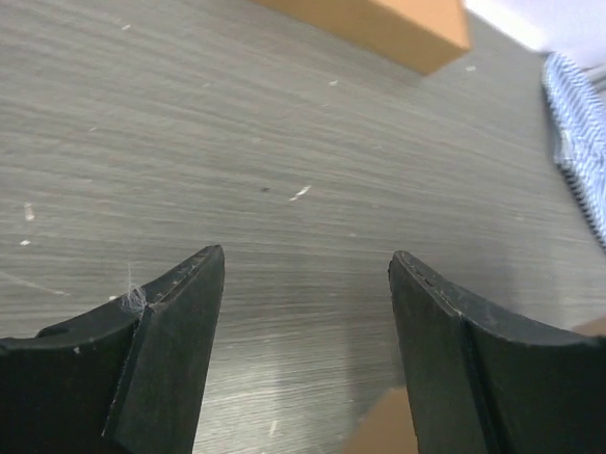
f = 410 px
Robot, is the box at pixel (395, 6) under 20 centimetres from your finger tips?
no
